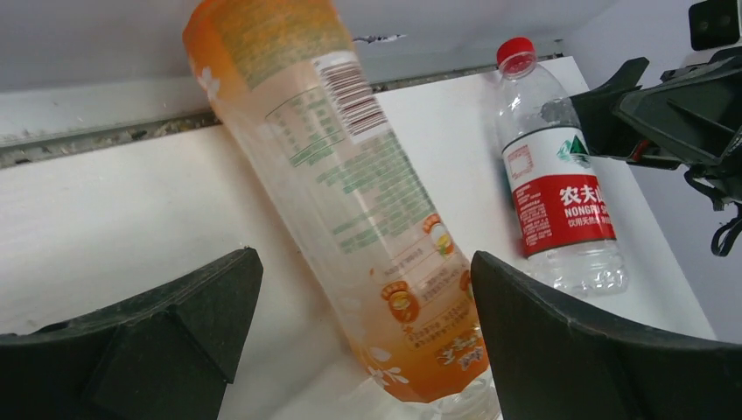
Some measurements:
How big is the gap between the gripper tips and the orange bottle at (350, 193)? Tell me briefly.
The orange bottle at (350, 193) is located 2.9 cm from the end effector's fingertips.
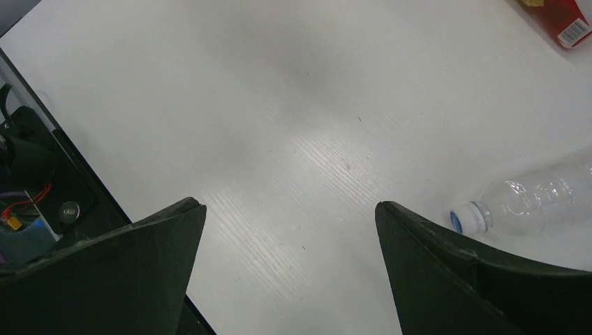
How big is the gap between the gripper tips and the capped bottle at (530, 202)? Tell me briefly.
The capped bottle at (530, 202) is located 25.9 cm from the end effector's fingertips.
